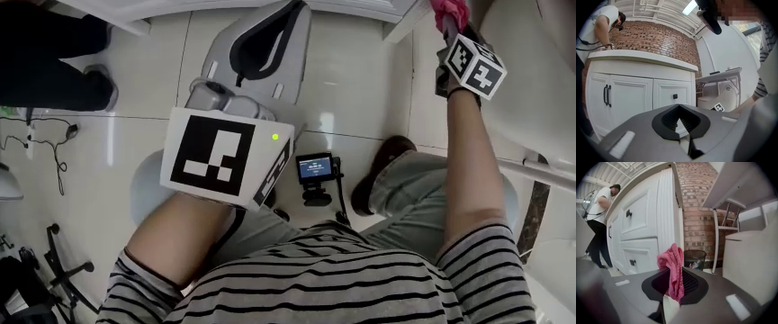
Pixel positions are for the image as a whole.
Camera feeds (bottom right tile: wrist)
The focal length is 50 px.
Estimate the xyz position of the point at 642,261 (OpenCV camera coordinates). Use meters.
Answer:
(-0.137, 0.075, 0.172)

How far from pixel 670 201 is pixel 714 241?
2.131ft

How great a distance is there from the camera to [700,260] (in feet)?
1.49

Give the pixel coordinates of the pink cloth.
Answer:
(673, 266)

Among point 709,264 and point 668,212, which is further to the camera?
point 709,264

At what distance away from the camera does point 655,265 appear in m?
0.16

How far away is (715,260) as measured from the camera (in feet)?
1.48

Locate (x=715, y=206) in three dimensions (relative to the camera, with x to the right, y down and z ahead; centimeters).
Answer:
(37.2, -35.6, 34.2)

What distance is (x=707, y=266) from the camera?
1.956 ft

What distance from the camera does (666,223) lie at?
0.13m

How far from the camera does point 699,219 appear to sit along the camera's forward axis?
1.745ft

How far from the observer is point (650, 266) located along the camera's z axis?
6.52 inches

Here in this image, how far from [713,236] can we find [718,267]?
477 millimetres

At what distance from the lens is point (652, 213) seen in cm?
13.2

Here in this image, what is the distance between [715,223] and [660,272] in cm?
57.5

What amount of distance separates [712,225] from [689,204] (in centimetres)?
39.4

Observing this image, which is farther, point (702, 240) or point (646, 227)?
point (702, 240)

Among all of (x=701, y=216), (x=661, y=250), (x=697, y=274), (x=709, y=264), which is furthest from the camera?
(x=709, y=264)
